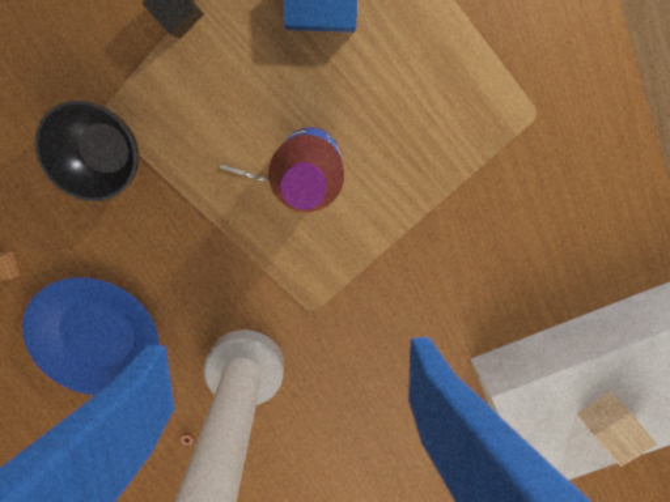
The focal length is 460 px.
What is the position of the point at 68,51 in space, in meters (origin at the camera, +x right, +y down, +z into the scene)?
(-0.248, -0.186, 0.425)

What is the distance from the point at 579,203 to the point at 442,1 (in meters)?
0.248

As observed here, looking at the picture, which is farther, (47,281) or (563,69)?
(47,281)

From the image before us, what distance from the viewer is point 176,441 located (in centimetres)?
57.1

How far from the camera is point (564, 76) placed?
0.441 metres

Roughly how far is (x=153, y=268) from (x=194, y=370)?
13.3 centimetres

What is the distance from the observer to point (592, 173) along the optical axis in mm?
472

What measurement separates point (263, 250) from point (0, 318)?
0.309 meters

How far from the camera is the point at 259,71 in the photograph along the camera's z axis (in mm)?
431

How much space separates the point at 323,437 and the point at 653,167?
0.481 metres

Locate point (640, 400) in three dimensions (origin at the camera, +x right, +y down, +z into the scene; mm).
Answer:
(320, 157, 477)

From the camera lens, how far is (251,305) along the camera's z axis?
0.512 meters

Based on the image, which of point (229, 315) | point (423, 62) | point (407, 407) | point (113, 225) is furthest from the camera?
point (407, 407)

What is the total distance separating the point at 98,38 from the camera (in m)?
0.422

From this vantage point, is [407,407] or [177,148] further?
[407,407]

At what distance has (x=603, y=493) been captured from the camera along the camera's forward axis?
61.3 cm

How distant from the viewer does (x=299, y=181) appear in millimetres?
302
